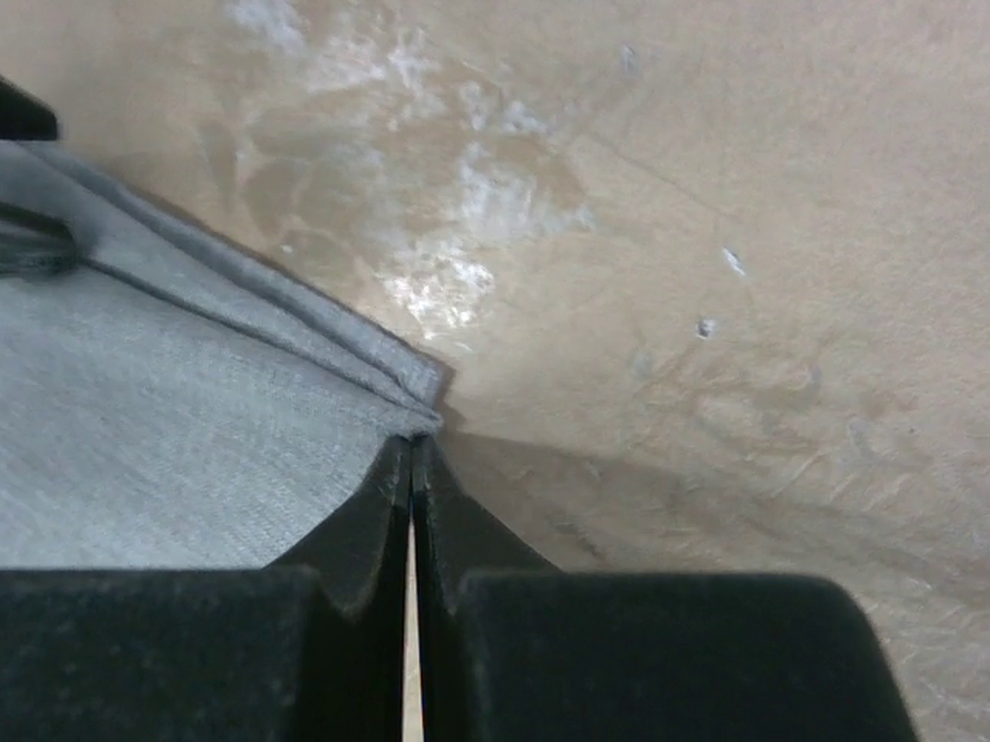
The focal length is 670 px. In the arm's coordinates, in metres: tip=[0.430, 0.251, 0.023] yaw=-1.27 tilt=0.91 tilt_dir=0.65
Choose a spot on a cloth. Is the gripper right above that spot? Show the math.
Cloth: pixel (130, 413)
Where the gripper would land: (420, 447)
Gap right in the image ≈ -0.088 m
Gap up in the image ≈ 0.004 m
Image right, in the arm's axes = (cos(yaw), sin(yaw)) = (cos(-1.27), sin(-1.27)) = (0.296, -0.955)
Image up, in the arm's axes = (-sin(yaw), cos(yaw)) = (0.955, 0.296)
Move = gap right × image right + gap up × image up = -0.088 × (0.296, -0.955) + 0.004 × (0.955, 0.296) = (-0.022, 0.085) m
Target = tip + move = (0.430, 0.251) + (-0.022, 0.085) = (0.408, 0.336) m
Length of the move = √((-0.022)² + 0.085²) = 0.088 m
Lined up (within 0.02 m)? 0.088 ≥ 0.02, so no
